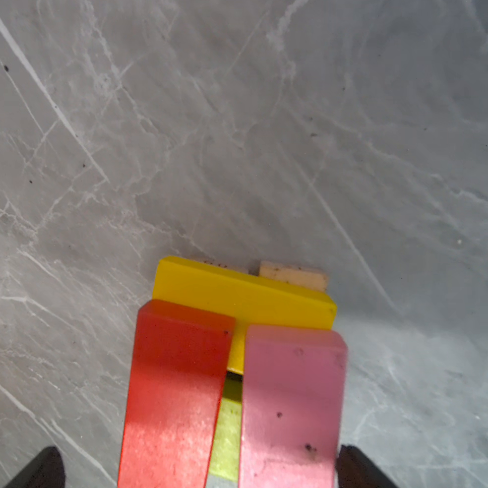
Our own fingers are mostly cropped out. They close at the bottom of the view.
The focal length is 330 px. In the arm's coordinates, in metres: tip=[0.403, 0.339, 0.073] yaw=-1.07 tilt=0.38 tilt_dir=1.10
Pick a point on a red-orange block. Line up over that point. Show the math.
Red-orange block: pixel (174, 402)
Spot straight below the gripper: (203, 440)
Offset right in the image ~ -0.009 m
Offset up in the image ~ 0.012 m
Image right, in the arm's axes = (cos(yaw), sin(yaw)) = (cos(-1.07), sin(-1.07)) = (0.480, -0.877)
Image up, in the arm's axes = (-sin(yaw), cos(yaw)) = (0.877, 0.480)
Move = offset right * image right + offset up * image up = -0.009 * (0.480, -0.877) + 0.012 * (0.877, 0.480) = (0.006, 0.014) m
Goal = tip + move = (0.403, 0.339) + (0.006, 0.014) = (0.409, 0.353) m
Length of the move = sqrt(0.006**2 + 0.014**2) = 0.015 m
Lined up before moving (within 0.02 m)? 0.015 < 0.02, so yes
